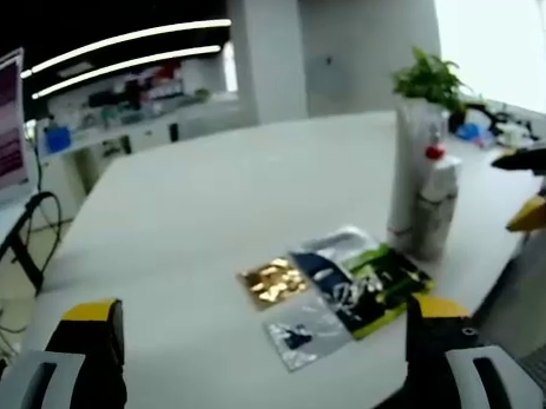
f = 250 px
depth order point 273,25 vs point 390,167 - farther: Point 273,25.
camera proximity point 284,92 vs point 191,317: Point 191,317.
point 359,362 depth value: 173 mm.
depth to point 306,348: 194 mm.
